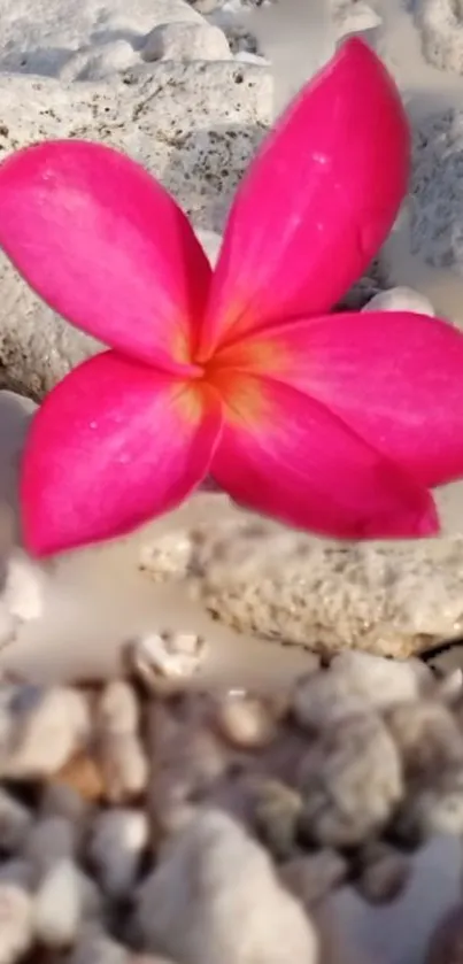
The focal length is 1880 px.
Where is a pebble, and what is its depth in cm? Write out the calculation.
Location: (349, 783)
Edges: (328, 845), (372, 715)
Size in the image = √((372 - 328)² + (845 - 715)²) = 137 px
True size ≈ 1.5 cm
Depth = focal length × true size / size in the image = 1880 × 1.5 / 137 = 20.6 cm
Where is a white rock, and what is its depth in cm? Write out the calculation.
Location: (357, 687)
Edges: (292, 703), (429, 670)
Size in the image = √((429 - 292)² + (703 - 670)²) = 141 px
True size ≈ 1.7 cm
Depth = focal length × true size / size in the image = 1880 × 1.7 / 141 = 22.7 cm
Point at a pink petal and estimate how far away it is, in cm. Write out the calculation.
Location: (313, 200)
Edges: (207, 356), (384, 69)
Size in the image = √((384 - 207)² + (356 - 69)²) = 337 px
True size ≈ 4.5 cm
Depth = focal length × true size / size in the image = 1880 × 4.5 / 337 = 25.1 cm
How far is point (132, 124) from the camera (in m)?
0.291
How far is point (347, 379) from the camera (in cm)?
24.5
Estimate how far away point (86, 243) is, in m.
0.240
